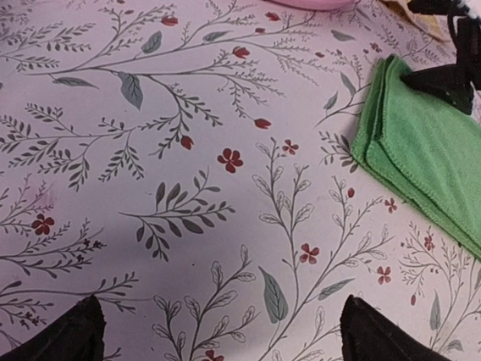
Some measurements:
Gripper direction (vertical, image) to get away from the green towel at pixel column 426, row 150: down.
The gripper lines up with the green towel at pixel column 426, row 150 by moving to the right.
